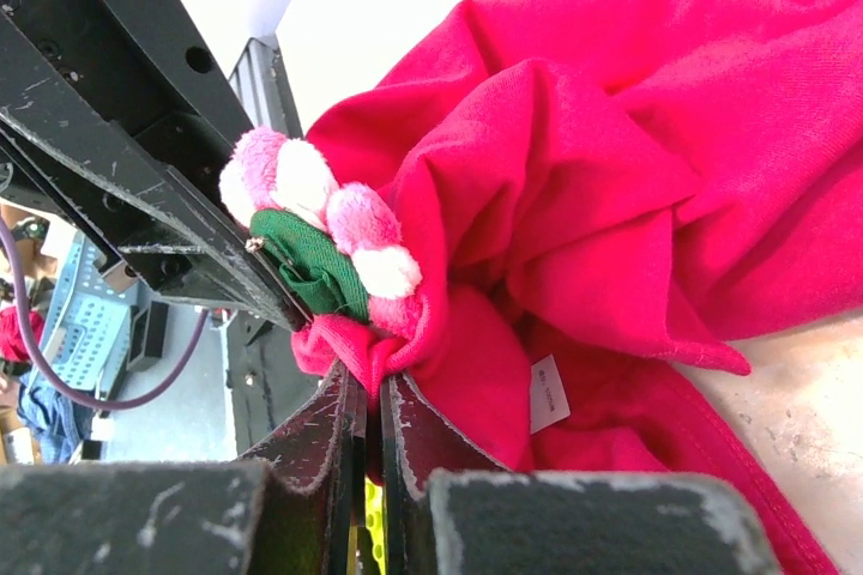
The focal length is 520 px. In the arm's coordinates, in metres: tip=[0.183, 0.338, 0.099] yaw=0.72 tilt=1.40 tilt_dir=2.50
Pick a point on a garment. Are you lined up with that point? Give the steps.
Garment: pixel (625, 155)
Going straight down, the gripper lands at: (531, 401)
Error right in the picture ≈ 0.068 m
Error up in the picture ≈ 0.051 m
Picture right, in the arm's axes = (cos(yaw), sin(yaw)) = (cos(0.72), sin(0.72)) = (0.752, 0.659)
Picture up, in the arm's axes = (-sin(yaw), cos(yaw)) = (-0.659, 0.752)
Move = error right × picture right + error up × picture up = 0.068 × (0.752, 0.659) + 0.051 × (-0.659, 0.752) = (0.018, 0.083) m
New position = tip + move = (0.183, 0.338) + (0.018, 0.083) = (0.201, 0.421) m
Distance to move = √(0.018² + 0.083²) = 0.085 m
Lined up (within 0.02 m)? 0.085 ≥ 0.02, so no
